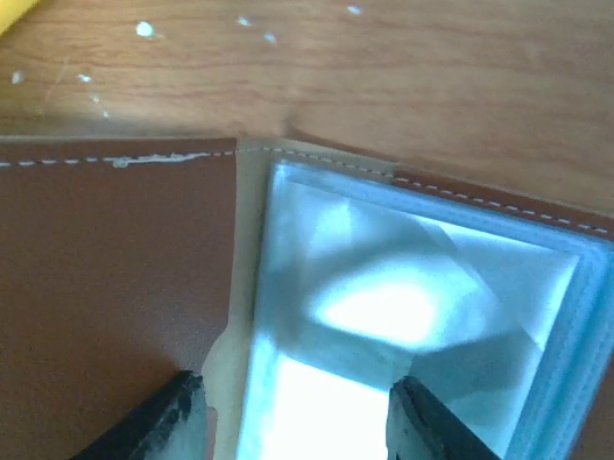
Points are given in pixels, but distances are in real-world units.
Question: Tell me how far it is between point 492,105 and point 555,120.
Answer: ~0.011m

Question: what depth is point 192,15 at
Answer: ~0.108m

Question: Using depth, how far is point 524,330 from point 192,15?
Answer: ~0.102m

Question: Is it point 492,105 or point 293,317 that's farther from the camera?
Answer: point 293,317

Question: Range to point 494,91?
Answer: ~0.084m

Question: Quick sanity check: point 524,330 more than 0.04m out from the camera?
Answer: yes

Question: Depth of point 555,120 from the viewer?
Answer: ~0.081m

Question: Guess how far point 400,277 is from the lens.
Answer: ~0.100m

